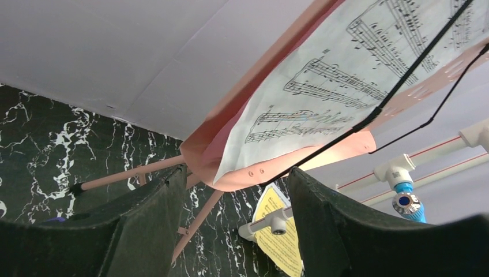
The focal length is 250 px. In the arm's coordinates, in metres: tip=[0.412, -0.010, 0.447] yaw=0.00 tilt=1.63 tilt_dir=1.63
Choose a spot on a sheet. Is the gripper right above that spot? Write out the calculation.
Sheet: at (326, 86)
Where the gripper would land: (229, 174)
Error right in the picture ≈ 0.017 m
Error up in the picture ≈ 0.041 m
Picture right, in the arm's axes = (cos(yaw), sin(yaw)) = (cos(0.00), sin(0.00)) = (1.000, 0.000)
Picture up, in the arm's axes = (-sin(yaw), cos(yaw)) = (0.000, 1.000)
Move = error right × picture right + error up × picture up = 0.017 × (1.000, 0.000) + 0.041 × (0.000, 1.000) = (0.017, 0.041) m
New position = tip + move = (0.412, -0.010) + (0.017, 0.041) = (0.429, 0.031) m
Length of the move = √(0.017² + 0.041²) = 0.044 m
Lined up (within 0.02 m)? 0.044 ≥ 0.02, so no
